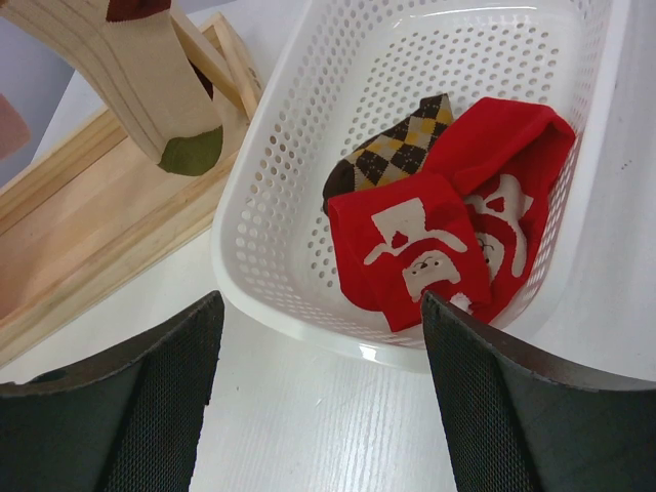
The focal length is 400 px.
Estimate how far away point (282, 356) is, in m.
0.339
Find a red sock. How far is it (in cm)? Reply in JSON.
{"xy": [404, 236], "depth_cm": 26.3}
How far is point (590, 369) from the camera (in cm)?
8.0
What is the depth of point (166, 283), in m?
0.429
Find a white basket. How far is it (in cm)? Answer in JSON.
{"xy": [361, 60], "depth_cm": 40.4}
